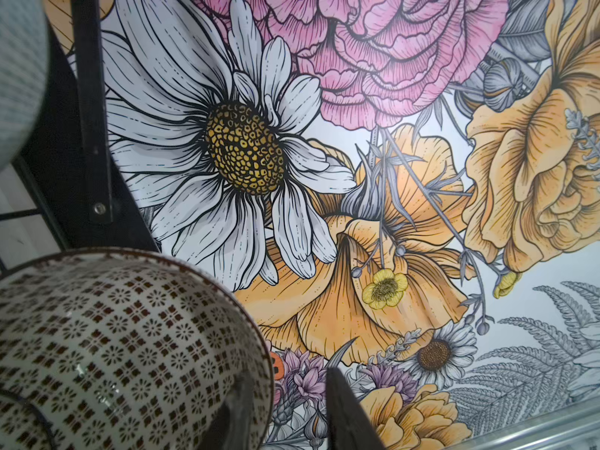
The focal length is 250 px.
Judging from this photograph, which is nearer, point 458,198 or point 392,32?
point 392,32

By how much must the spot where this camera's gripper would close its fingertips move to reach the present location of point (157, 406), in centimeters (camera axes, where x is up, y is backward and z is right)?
(-3.9, -4.1, -7.5)

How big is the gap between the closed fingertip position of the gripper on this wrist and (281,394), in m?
0.344

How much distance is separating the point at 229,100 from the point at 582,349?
0.649m

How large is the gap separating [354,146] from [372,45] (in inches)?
3.88

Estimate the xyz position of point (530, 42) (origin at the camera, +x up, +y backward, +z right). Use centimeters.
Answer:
(19.4, -31.0, 26.1)

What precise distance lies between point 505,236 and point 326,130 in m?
0.287

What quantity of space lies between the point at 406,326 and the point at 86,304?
383 millimetres

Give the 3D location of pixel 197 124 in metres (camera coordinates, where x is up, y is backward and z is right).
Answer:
(0.104, -0.281, -0.114)

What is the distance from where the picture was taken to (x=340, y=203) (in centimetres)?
32.1

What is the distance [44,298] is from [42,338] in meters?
0.027

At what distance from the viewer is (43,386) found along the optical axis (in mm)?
106

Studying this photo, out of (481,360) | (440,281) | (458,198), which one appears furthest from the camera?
(481,360)

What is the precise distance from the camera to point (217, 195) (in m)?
0.300

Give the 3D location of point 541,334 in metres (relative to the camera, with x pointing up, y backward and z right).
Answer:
(-0.164, -0.411, 0.386)

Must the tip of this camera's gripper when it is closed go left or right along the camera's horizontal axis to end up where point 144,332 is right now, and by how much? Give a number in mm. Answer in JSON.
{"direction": "left", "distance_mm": 82}

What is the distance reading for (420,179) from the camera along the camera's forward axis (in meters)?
0.328

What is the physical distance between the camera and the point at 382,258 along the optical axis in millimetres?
346

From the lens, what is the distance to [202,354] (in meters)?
0.141

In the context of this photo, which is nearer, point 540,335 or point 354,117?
point 354,117

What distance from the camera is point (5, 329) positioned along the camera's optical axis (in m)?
0.088

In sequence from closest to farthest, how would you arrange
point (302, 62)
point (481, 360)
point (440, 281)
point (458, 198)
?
point (302, 62) → point (458, 198) → point (440, 281) → point (481, 360)

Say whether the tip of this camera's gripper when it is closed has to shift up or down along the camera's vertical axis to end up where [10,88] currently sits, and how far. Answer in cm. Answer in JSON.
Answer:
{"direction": "up", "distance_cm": 8.3}

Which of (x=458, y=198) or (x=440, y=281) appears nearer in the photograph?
(x=458, y=198)

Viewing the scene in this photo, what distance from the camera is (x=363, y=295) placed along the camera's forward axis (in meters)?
0.355

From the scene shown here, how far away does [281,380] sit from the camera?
0.371 m

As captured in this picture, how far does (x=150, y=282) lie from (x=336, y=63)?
27.6 cm
